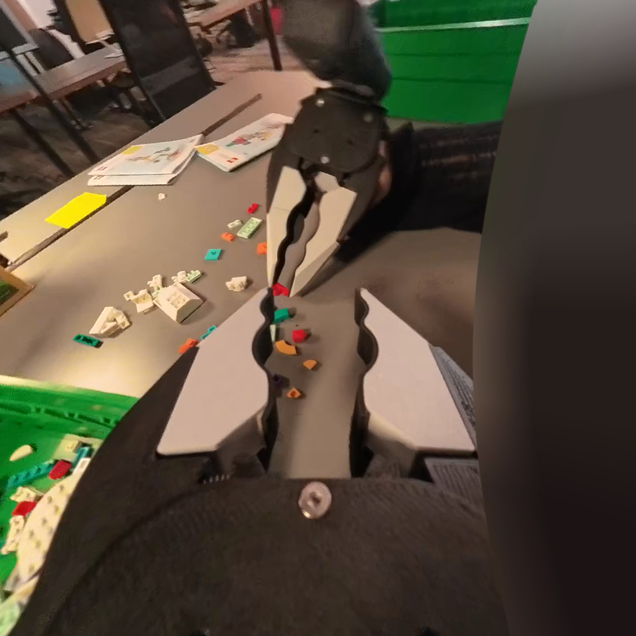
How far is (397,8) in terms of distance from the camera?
18.25 inches

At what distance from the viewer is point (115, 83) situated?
1622 millimetres

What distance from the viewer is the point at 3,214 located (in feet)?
6.916

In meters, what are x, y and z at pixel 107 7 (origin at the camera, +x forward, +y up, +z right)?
(1.321, 1.539, -1.043)

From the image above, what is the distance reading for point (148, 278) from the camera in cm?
31.1

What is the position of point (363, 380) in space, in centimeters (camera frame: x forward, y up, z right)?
(8.0, -1.9, 1.4)

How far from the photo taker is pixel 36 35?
3.152 meters

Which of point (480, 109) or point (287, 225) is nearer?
point (287, 225)

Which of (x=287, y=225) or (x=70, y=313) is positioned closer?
(x=287, y=225)

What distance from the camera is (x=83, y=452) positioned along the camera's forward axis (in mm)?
201

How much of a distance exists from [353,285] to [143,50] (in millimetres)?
2200

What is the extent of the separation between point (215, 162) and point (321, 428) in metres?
0.447

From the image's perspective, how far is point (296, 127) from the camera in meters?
0.212

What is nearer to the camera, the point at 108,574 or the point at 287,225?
the point at 108,574

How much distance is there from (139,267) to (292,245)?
19.1cm

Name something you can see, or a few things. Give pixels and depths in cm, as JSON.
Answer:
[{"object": "small red brick", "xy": [280, 290], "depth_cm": 25.7}]

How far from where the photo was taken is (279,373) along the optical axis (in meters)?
0.219

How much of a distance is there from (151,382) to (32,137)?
2647 millimetres
